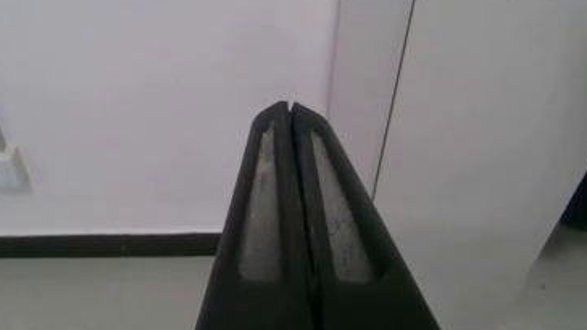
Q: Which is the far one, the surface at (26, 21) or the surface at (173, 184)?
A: the surface at (173, 184)
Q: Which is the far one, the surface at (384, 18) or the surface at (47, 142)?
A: the surface at (47, 142)
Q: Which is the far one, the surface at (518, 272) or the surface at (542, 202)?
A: the surface at (518, 272)
